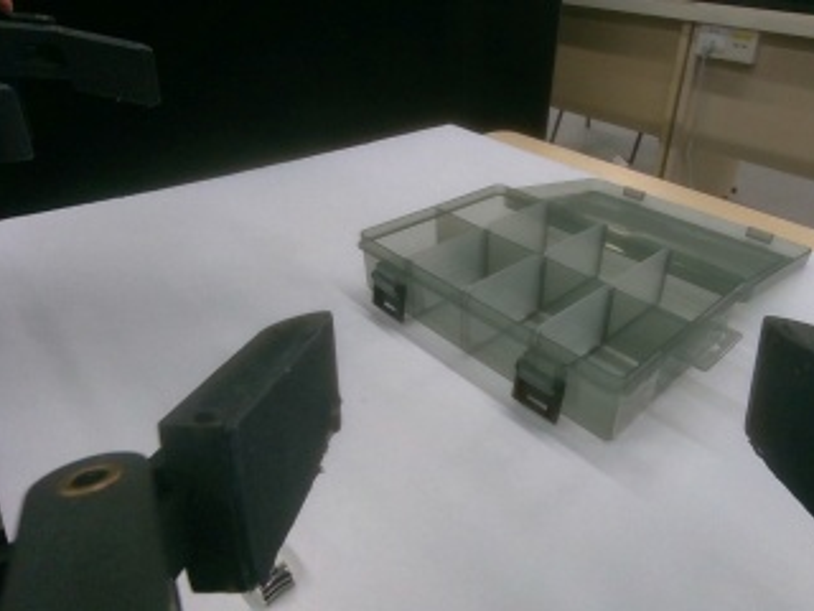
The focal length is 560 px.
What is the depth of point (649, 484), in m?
0.242
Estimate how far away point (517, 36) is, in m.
1.153
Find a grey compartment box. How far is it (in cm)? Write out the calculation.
Position in the image: (578, 278)
Endpoints: (362, 232), (726, 348)
Apparent span = √((726 − 362)² + (348 − 232)²) = 382 px
Physical span ≈ 23.2 cm
Distance = focal length × physical span / apparent span = 560 × 23.2 / 382 = 34.0 cm
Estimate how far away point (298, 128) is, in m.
0.893
